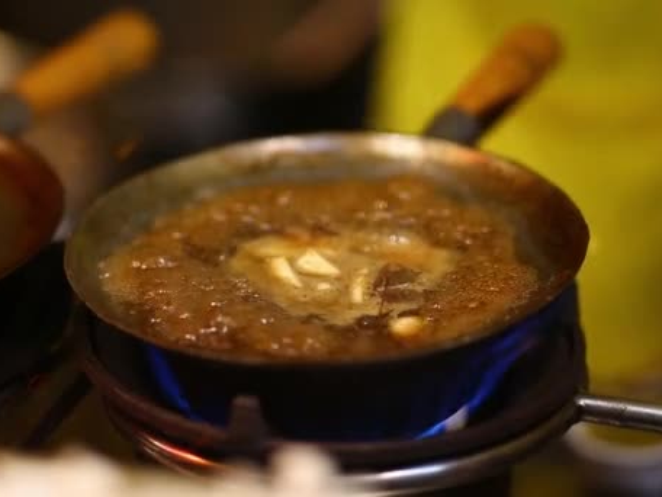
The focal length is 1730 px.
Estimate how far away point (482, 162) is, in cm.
83.1
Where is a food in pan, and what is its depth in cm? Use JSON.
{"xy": [320, 271], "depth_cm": 76.7}
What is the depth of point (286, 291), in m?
0.754
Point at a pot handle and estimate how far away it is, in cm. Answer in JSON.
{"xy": [73, 71], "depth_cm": 94.8}
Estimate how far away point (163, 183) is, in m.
0.836
